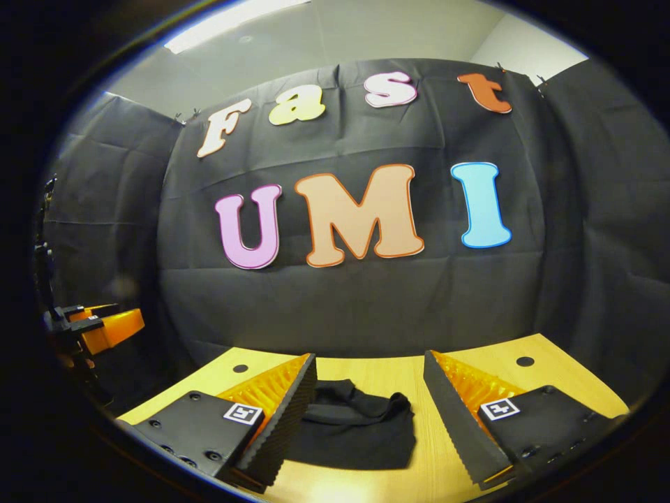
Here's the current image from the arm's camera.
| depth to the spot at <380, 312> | 25 in |
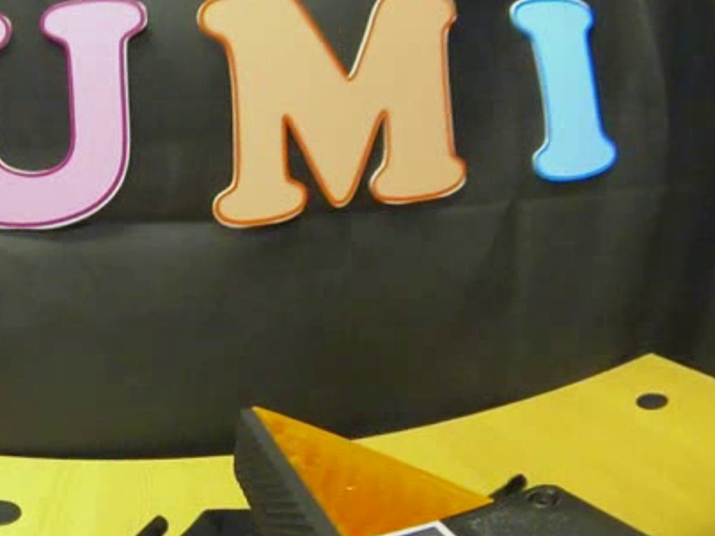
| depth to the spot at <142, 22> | 21 in |
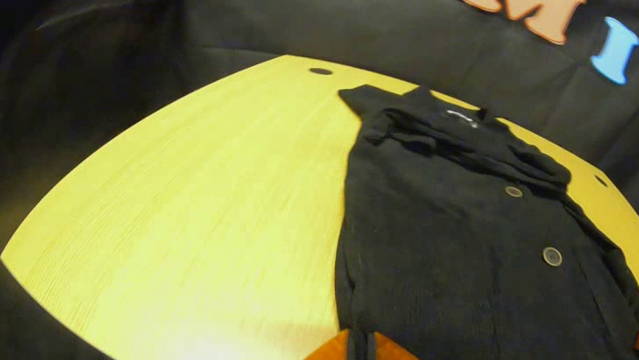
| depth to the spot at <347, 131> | 13 in |
